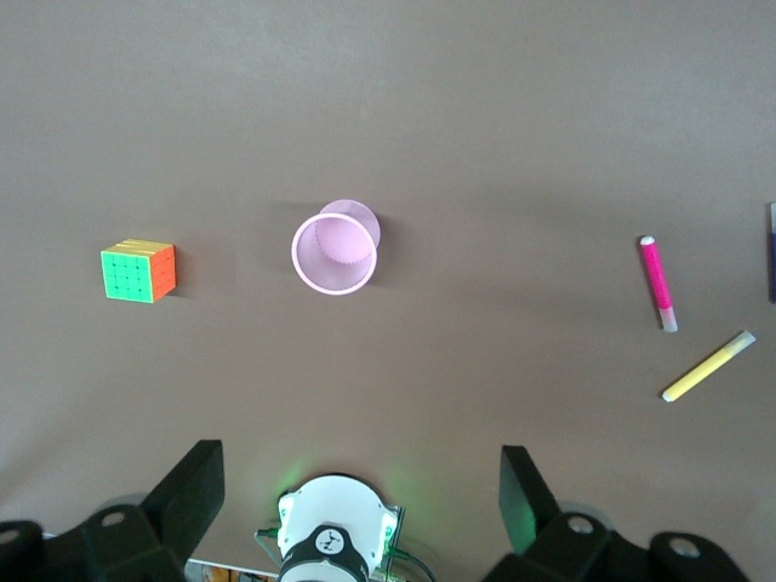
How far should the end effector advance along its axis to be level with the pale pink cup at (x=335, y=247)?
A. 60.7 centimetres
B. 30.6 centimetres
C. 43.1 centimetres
C

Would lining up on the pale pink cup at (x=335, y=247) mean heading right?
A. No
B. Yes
A

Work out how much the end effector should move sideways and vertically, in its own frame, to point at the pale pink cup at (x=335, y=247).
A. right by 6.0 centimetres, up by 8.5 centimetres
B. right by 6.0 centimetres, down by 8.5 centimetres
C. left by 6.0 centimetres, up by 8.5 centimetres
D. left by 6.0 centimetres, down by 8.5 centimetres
C

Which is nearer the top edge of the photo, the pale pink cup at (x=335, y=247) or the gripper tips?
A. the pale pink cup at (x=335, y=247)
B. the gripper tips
A

